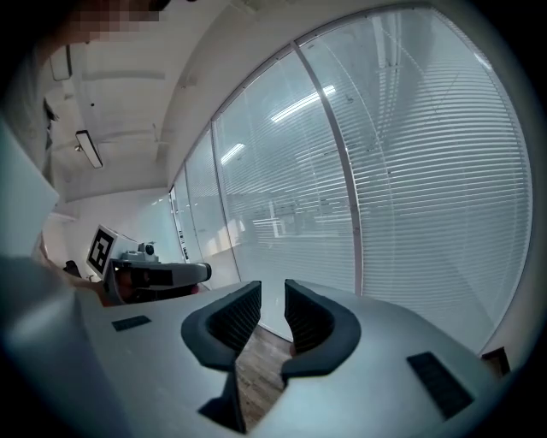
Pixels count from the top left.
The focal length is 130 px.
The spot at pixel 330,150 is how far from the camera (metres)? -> Approx. 0.619 m.
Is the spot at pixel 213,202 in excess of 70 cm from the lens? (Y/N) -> Y.
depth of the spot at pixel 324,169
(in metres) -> Approx. 0.660 m.
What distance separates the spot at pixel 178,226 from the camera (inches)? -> Approx. 128.1 in.
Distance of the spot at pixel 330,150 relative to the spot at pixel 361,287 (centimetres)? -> Approx. 78.6 cm.
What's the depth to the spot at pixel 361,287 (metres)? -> Approx. 0.607 m.
